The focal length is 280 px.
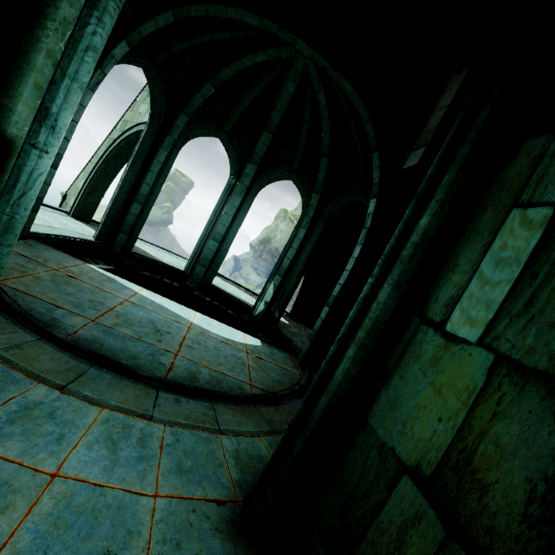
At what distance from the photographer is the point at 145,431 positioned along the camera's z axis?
129 inches

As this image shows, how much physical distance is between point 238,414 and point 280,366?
315 centimetres

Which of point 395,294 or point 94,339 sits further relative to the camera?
point 94,339

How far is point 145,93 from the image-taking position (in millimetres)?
10414

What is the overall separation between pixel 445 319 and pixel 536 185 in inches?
47.9

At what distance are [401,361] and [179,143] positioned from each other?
427 inches

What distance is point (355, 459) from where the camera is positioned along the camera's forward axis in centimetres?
249

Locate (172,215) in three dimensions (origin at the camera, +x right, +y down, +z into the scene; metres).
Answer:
(-28.22, -16.60, 74.31)

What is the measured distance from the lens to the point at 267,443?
4.15 metres

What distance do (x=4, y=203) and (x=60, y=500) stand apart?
244cm

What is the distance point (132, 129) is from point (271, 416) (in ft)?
35.8

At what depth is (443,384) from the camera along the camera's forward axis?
80.7 inches

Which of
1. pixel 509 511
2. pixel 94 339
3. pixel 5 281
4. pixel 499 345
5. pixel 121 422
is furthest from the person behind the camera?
pixel 5 281

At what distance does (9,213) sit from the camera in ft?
7.54

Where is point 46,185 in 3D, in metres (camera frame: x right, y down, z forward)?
(-5.72, -2.28, 6.86)

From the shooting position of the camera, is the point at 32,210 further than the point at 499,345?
Yes

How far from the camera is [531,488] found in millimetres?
1377

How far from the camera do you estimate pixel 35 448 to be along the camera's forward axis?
2.50m

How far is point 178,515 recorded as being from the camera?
257cm

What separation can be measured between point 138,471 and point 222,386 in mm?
2403

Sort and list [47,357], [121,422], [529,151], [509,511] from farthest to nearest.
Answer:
[47,357]
[121,422]
[529,151]
[509,511]

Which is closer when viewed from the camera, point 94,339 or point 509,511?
point 509,511

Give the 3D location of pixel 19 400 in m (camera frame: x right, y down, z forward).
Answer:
(-2.66, 1.26, 2.86)
